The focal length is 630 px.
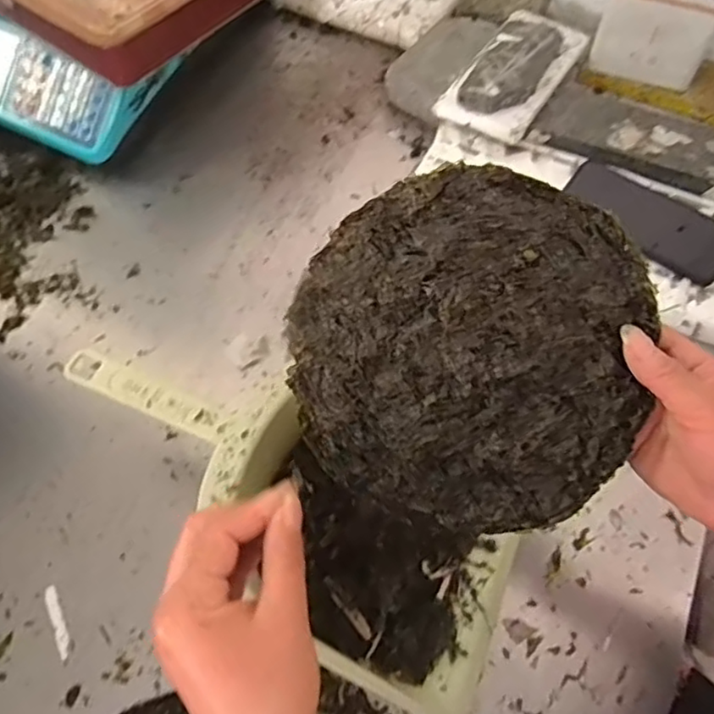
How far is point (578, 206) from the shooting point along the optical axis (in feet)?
1.05

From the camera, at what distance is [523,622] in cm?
47.2

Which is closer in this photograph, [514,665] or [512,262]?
[512,262]

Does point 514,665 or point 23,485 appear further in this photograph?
point 23,485

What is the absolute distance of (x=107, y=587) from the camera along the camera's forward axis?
0.49m

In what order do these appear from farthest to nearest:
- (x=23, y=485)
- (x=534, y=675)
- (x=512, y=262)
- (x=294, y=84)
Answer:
(x=294, y=84) > (x=23, y=485) > (x=534, y=675) > (x=512, y=262)

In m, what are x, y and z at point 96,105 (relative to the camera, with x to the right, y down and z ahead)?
(-0.270, -0.263, 0.660)

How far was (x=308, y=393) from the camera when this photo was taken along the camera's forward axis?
14.13 inches

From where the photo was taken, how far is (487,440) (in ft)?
1.15

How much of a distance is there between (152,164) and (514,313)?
52.0 centimetres

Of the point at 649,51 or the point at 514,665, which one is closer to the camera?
the point at 514,665

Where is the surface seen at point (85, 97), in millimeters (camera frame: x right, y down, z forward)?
(-286, -274, 668)

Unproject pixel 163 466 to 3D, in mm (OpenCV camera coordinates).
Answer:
(-159, 90, 536)

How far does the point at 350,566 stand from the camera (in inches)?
18.47

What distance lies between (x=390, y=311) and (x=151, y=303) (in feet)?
1.15

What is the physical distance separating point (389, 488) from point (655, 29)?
1.952 ft

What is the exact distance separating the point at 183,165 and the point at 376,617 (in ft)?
1.68

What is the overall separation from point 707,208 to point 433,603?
472mm

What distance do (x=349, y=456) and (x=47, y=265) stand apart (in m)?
0.43

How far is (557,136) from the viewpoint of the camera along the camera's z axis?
2.151ft

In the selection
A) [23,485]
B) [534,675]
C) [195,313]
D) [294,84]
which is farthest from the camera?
[294,84]

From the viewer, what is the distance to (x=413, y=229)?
0.33 meters

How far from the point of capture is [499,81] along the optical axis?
2.108 feet
